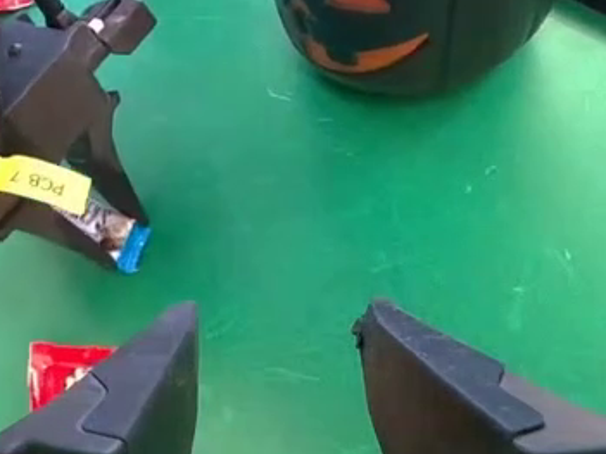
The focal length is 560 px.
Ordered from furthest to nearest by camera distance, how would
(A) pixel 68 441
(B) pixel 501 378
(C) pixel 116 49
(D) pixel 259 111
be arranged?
1. (D) pixel 259 111
2. (C) pixel 116 49
3. (B) pixel 501 378
4. (A) pixel 68 441

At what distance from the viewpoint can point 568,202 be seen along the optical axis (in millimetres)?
289

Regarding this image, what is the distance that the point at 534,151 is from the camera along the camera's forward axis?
1.004 feet

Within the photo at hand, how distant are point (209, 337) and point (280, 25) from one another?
0.22 metres

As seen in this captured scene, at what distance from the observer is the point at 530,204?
292 mm

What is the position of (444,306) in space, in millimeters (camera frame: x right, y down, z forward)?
(65, 37, 272)

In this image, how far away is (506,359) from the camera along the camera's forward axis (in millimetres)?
257

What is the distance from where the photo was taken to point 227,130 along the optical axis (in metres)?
0.34

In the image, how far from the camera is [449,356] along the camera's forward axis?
0.271ft

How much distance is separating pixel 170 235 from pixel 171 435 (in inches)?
9.46

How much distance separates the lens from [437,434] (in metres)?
0.08

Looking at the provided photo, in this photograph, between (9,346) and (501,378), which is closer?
(501,378)

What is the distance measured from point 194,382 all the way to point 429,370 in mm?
40

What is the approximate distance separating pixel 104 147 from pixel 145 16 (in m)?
0.07

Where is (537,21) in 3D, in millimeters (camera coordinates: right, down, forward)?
(117, -104, 301)

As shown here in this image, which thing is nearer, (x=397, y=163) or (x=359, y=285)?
(x=359, y=285)

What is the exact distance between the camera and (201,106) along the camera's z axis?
35.4 cm

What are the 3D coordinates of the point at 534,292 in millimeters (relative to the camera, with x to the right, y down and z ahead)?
(104, 30, 270)

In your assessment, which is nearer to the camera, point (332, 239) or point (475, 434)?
point (475, 434)

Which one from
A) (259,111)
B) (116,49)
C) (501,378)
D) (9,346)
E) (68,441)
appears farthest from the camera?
(259,111)

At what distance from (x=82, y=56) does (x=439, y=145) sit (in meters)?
0.19

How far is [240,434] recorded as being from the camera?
0.830ft

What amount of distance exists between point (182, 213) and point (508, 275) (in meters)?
0.17
